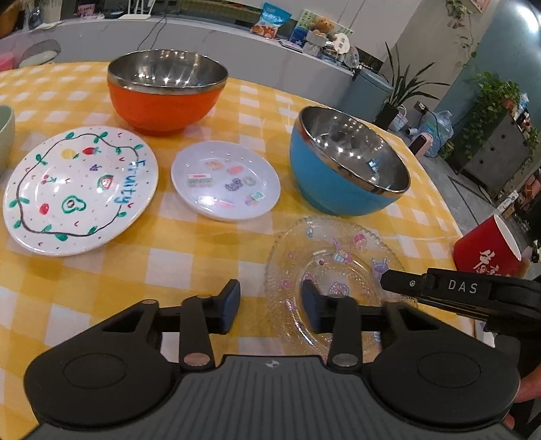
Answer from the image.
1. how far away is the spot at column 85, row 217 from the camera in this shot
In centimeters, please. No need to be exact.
14 cm
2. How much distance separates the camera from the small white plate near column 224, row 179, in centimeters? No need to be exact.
22 cm
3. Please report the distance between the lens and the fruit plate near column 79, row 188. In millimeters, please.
153 mm
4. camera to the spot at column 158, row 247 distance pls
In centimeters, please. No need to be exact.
16 cm
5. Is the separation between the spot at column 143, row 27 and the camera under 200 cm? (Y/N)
Y
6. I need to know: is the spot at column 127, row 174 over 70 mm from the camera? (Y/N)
Y
